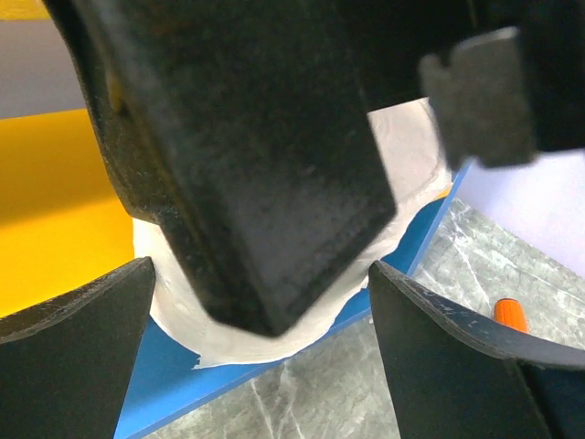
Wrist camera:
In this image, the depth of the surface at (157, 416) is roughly 26.4 cm.
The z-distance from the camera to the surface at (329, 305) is 15.0 cm.
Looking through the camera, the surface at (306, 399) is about 30.2 cm away.
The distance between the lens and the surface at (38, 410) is 7.4 cm.
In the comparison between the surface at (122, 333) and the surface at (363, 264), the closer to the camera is the surface at (122, 333).
